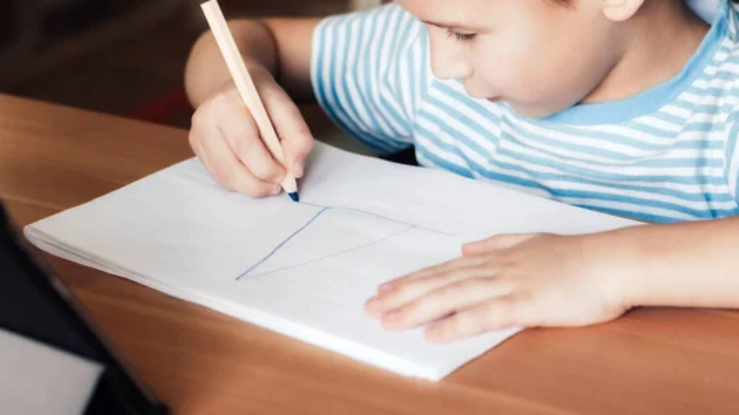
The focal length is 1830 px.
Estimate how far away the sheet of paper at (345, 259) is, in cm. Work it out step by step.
Edges: (27, 236), (629, 221)
Physical span ≈ 39.4 cm
Apparent span = √((629 - 27)² + (236 - 221)²) = 602 px
Distance = focal length × physical span / apparent span = 1830 × 39.4 / 602 = 119.8 cm
